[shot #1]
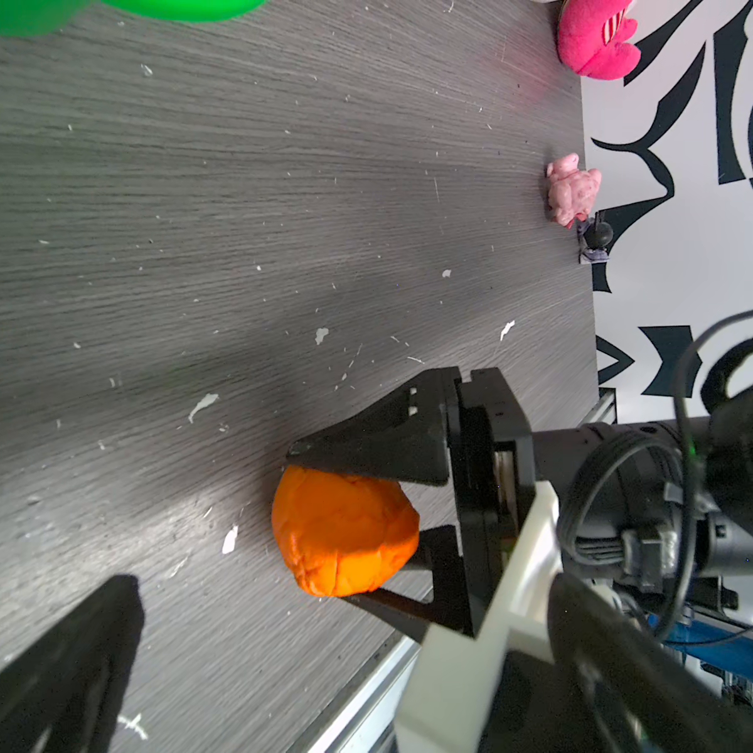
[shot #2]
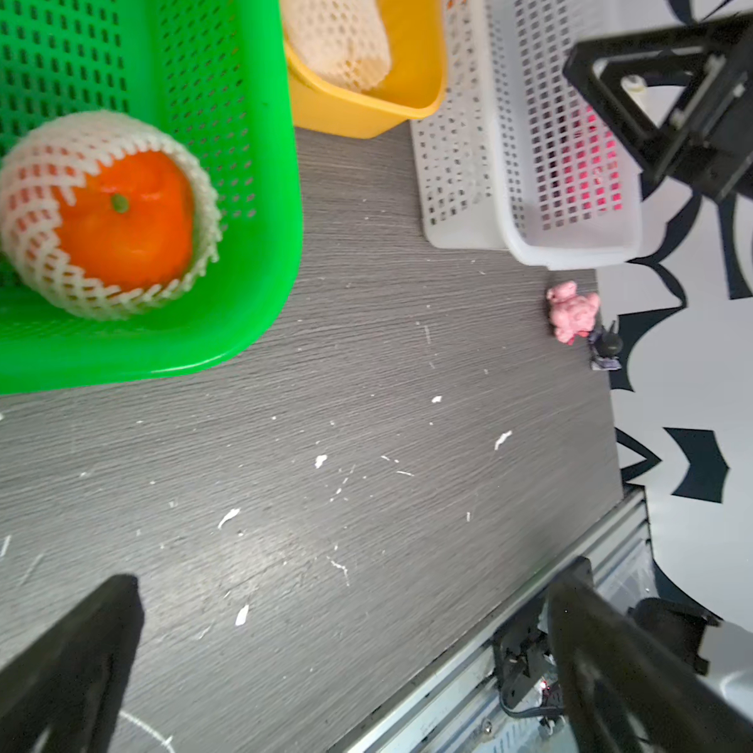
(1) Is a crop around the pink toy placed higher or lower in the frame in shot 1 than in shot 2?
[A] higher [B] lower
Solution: A
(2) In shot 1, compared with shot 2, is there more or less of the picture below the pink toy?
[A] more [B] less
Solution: A
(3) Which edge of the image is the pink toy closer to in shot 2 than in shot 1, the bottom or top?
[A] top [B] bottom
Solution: B
